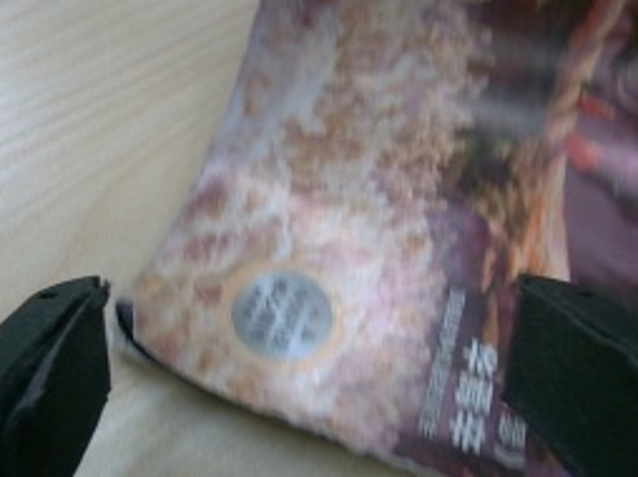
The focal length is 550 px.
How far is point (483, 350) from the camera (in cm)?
12.9
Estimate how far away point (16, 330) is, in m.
0.08
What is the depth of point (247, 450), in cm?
12.0
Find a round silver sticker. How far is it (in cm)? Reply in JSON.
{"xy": [282, 310], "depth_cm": 13.7}
